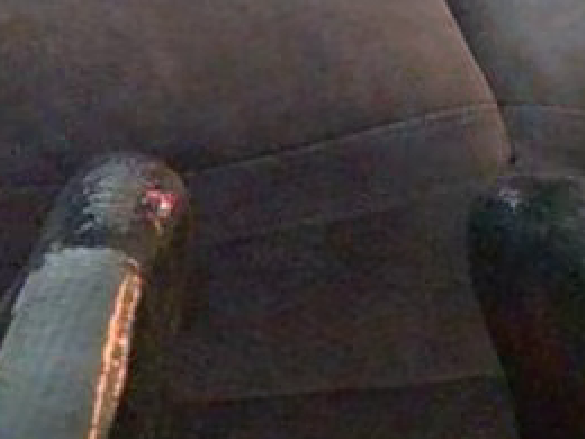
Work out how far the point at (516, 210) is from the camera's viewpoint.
about 8.9 centimetres
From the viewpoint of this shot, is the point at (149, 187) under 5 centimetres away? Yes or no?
no
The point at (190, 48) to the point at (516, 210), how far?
about 42.2 centimetres
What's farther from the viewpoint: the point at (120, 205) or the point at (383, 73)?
the point at (383, 73)
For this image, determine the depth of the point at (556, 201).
about 8.5 centimetres
